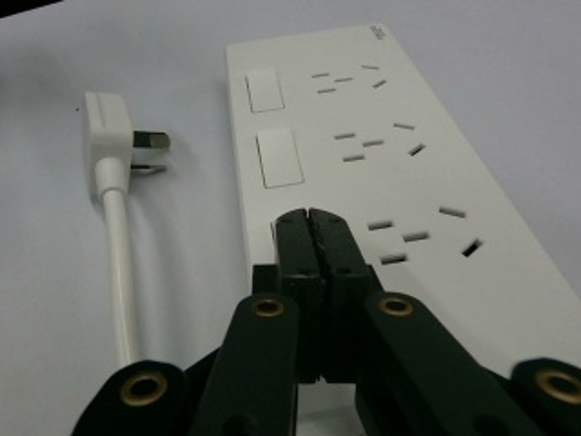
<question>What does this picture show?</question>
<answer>A black gripper is held over a white power strip, with a white plug and cord lying to its left on a pale surface.</answer>
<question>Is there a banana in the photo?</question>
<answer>No, there is no banana in the photo.</answer>
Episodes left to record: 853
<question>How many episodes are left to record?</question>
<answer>853 episodes</answer>
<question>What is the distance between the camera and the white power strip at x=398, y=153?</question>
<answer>It's about 14.3 cm away.</answer>
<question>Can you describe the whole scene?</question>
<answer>A white power strip with several sockets and switches lies on a pale, plain surface. To its left is a white plug with metal prongs, attached to a white cord. A black gripper with its jaws closed reaches in from the bottom of the view, partly covering the strip.</answer>
